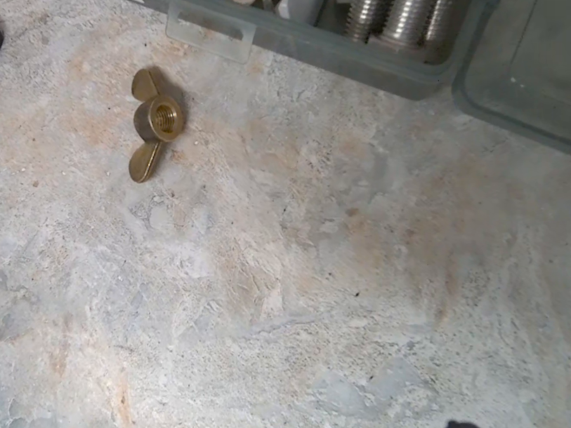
how far away is point (342, 125) from point (543, 55)
Answer in mm. Just the number. 91
Estimate depth: point (237, 415). Answer in mm. Just the number. 238
Please tell me the depth of point (543, 55) as seen from the camera. Answer in mm. Just the number. 228
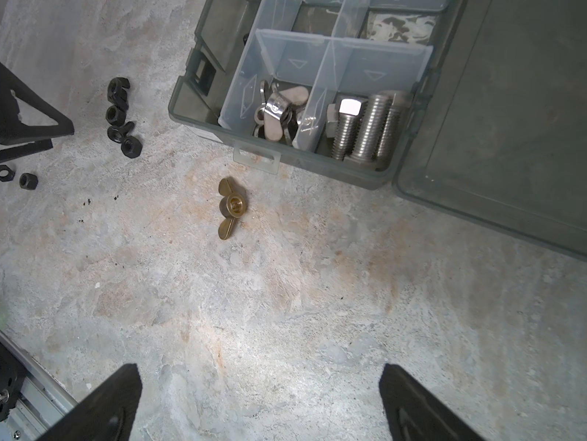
how far away is point (163, 19) from point (186, 144)
Answer in mm. Just the number. 166
Estimate depth: point (186, 144). Answer in mm. Just the number. 273
Please tell me the depth of point (163, 19) as seen from the camera. Answer in mm. Just the number. 307
